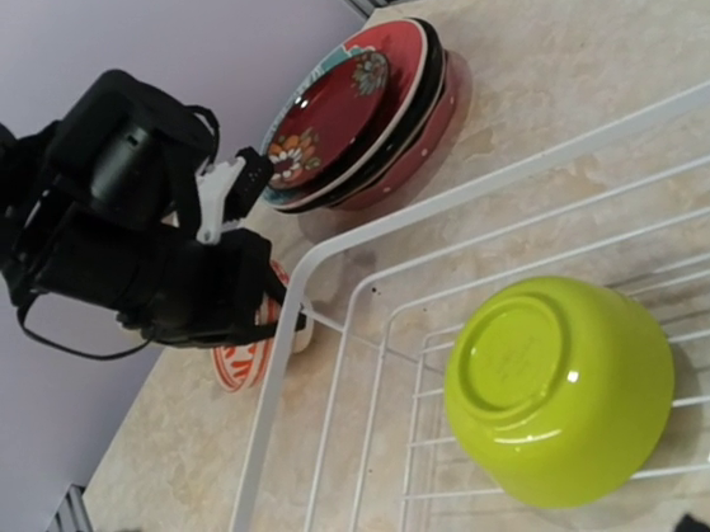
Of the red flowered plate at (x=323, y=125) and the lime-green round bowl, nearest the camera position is the lime-green round bowl.
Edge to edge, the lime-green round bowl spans 0.101 metres.
